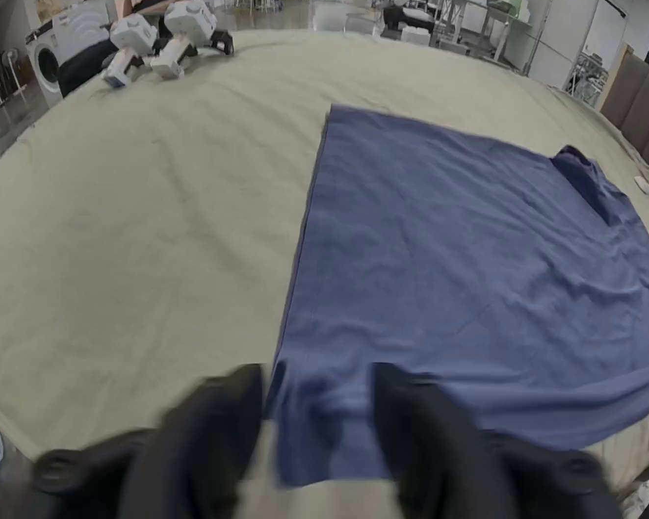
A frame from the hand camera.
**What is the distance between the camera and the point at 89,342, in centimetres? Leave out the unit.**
16.9

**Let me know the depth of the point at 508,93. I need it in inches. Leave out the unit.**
21.5

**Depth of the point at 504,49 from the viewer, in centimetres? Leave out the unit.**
268.8

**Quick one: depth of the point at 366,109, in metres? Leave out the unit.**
0.383

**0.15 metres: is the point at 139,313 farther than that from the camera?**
Yes.

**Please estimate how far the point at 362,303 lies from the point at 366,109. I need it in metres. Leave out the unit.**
0.318

